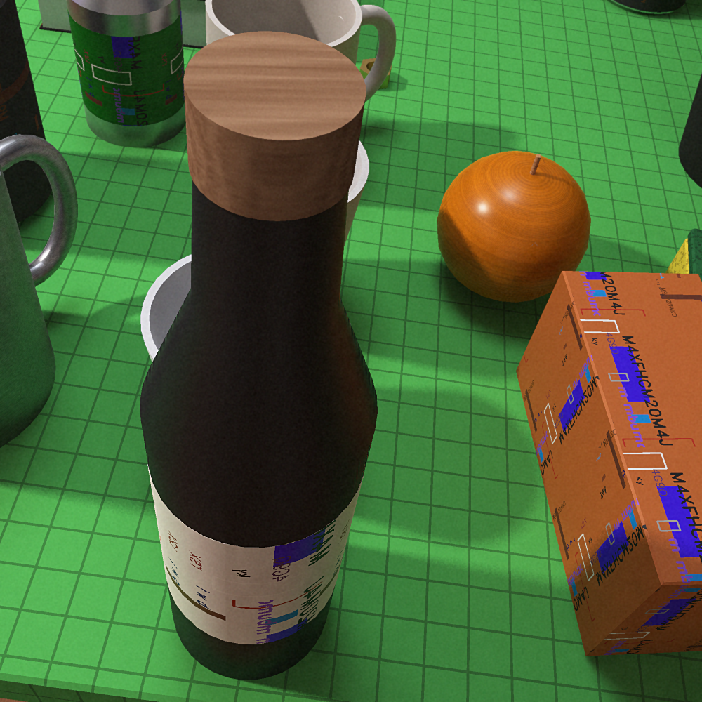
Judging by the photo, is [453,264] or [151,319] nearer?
[151,319]

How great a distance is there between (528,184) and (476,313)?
2.88 inches

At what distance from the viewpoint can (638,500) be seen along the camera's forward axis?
0.914 feet

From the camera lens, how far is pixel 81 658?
0.297 meters

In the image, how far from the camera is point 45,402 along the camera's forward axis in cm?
36.0

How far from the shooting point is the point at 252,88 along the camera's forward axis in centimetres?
13.3

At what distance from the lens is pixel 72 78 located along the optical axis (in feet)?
1.644

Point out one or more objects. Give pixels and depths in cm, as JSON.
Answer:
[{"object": "bottle", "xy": [261, 357], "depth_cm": 16.8}]

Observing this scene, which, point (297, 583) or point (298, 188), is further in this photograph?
point (297, 583)

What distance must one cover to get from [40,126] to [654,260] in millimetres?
335

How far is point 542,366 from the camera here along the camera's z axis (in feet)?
1.198

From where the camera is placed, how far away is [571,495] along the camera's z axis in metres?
0.332

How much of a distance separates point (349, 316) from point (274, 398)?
0.238 metres

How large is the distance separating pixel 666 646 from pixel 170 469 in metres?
0.222

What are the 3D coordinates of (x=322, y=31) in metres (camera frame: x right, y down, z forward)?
(-0.016, -0.176, 0.450)

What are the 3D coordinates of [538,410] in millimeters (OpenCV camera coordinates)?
(84, 27, 370)

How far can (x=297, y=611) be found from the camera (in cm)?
25.5
